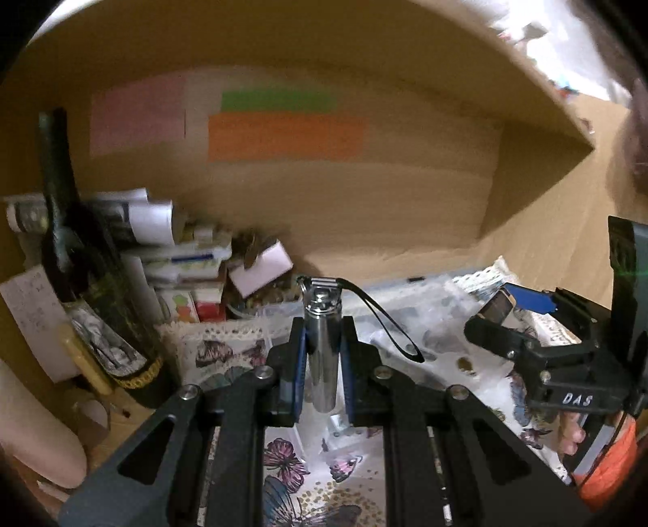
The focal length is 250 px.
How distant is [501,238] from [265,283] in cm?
46.4

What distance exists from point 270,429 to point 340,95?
39.1cm

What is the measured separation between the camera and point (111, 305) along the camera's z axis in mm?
135

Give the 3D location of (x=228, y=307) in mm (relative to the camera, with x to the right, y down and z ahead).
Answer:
(-115, 54, 281)

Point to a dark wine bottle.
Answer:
[81, 284]

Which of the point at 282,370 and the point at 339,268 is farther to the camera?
the point at 339,268

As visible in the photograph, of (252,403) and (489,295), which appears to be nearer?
(252,403)

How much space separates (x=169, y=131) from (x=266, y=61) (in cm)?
14.4

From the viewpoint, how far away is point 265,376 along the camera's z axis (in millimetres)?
77

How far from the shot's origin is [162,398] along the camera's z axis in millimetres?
192

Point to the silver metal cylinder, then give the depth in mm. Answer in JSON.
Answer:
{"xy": [323, 357], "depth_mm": 111}

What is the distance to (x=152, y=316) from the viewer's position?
205mm

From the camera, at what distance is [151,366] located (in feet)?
0.582

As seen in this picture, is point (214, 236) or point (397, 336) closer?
point (214, 236)

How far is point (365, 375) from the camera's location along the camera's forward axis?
7.8cm

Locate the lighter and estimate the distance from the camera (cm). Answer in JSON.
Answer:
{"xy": [496, 306], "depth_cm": 15.7}

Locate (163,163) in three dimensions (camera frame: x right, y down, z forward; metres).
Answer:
(-0.201, -0.124, 0.248)

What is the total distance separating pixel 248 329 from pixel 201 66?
32.5 centimetres

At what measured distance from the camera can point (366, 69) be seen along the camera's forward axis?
236 millimetres

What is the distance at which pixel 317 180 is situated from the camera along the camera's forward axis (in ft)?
1.080
